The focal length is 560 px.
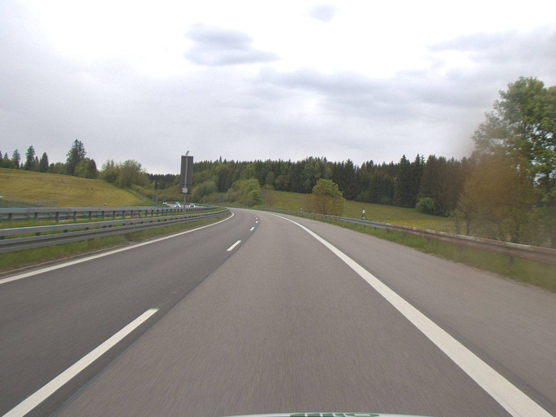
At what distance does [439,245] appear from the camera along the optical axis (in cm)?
2026

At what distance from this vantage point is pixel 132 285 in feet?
36.2

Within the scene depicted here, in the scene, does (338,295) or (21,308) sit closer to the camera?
(21,308)

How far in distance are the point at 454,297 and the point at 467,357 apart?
3.99 meters

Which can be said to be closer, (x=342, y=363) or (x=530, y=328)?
(x=342, y=363)

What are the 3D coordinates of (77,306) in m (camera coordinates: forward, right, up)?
(8.93, -3.13, -1.45)

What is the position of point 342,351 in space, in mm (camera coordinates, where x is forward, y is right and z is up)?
(5955, 688, -1455)

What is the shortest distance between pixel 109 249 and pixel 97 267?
569cm

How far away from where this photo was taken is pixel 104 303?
9123 millimetres

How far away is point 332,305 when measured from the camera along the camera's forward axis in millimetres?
8809

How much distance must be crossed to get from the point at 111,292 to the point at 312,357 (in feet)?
18.8

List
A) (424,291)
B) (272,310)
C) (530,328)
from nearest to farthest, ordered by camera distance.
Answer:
(530,328) → (272,310) → (424,291)

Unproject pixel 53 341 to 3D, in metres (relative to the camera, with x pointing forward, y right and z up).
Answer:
(6.55, -2.56, -1.44)

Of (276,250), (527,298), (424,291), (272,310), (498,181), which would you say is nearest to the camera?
(272,310)

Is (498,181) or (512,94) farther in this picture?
(498,181)

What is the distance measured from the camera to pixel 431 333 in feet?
22.1

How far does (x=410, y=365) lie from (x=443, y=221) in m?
30.2

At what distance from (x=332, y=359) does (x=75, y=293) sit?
6.15 metres

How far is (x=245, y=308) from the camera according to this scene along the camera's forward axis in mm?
8586

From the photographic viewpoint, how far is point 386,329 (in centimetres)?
696

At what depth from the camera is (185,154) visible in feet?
164

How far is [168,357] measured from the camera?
5.80 metres

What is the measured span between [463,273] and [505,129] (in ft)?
41.7
